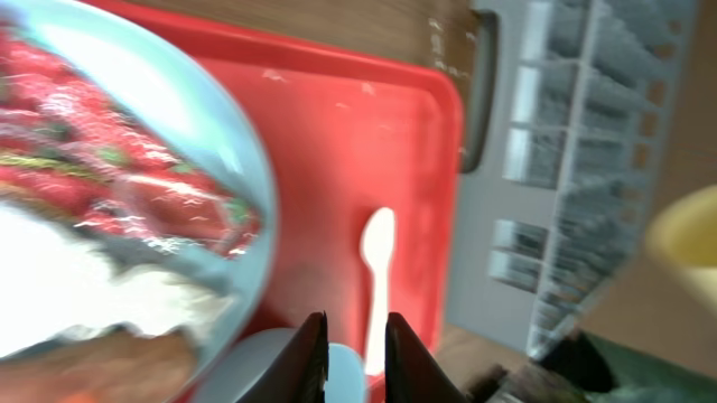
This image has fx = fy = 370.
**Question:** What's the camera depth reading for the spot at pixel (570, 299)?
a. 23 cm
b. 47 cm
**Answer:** b.

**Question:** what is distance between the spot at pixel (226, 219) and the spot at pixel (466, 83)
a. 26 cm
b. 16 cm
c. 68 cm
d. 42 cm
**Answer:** a.

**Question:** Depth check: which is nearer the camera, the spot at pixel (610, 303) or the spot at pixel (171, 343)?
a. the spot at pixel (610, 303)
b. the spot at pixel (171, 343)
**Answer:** b.

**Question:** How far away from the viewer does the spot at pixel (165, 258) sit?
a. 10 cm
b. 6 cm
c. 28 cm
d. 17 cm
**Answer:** d.

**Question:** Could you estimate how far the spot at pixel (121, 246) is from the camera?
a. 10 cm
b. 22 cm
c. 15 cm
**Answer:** c.

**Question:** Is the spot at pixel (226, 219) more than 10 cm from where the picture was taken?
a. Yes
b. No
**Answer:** a.

